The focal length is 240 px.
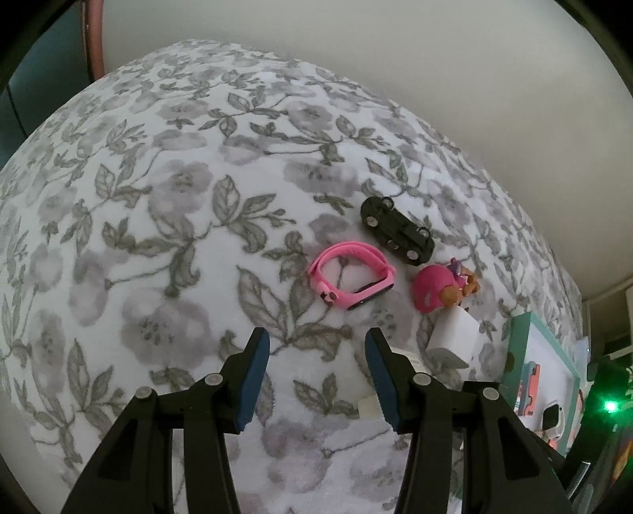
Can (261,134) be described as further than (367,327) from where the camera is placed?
Yes

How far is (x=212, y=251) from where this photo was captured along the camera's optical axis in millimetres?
174

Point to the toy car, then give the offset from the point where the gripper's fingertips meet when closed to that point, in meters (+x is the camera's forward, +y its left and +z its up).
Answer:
(397,231), offset (0.068, -0.070, 0.069)

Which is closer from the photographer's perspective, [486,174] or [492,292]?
[492,292]

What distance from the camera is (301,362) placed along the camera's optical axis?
0.162 meters

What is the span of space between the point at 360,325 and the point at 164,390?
153mm

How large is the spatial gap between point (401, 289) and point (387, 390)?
13.7 centimetres

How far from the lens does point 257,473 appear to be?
0.400ft

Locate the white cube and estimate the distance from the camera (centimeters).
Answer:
(454,336), 17.0 centimeters

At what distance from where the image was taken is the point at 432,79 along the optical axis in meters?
0.303

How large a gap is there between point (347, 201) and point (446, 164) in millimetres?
217

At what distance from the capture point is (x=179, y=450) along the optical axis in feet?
0.373

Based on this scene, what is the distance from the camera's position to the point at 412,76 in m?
0.316

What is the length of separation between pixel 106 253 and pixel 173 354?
0.106m

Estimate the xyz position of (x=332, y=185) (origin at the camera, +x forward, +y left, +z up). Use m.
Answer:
(0.227, -0.017, 0.084)

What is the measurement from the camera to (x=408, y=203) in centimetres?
24.7

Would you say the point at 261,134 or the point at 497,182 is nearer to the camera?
the point at 261,134

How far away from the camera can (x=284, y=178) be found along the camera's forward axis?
0.213m

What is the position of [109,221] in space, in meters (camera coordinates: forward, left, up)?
(0.157, 0.186, 0.045)

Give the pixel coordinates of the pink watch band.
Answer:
[351,276]
